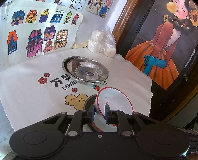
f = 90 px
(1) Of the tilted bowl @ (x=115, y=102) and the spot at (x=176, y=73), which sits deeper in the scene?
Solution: the spot at (x=176, y=73)
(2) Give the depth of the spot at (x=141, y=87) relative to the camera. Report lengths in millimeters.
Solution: 453 millimeters
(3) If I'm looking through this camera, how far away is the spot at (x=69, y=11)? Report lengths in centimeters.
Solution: 28.8 centimeters
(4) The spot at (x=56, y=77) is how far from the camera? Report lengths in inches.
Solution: 11.0 inches
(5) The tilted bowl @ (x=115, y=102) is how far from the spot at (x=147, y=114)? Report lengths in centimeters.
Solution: 20.7 centimeters
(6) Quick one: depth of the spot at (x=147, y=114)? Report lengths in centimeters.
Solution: 31.3 centimeters
